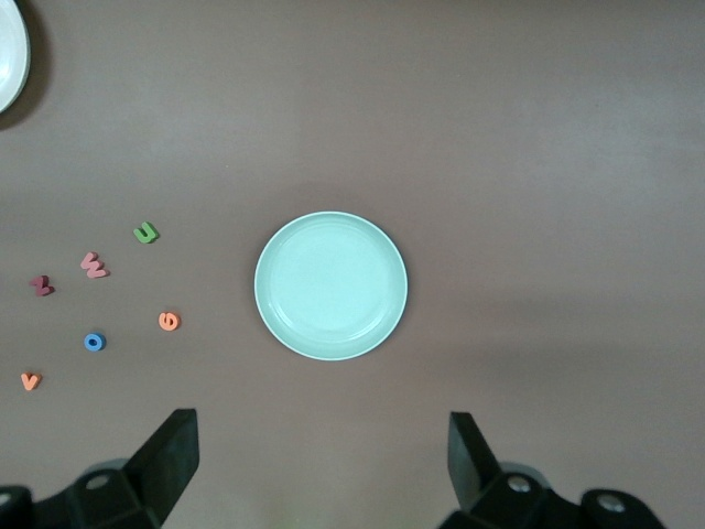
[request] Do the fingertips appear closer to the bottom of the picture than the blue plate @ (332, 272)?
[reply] Yes.
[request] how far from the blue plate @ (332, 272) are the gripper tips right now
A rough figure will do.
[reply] Roughly 0.41 meters.
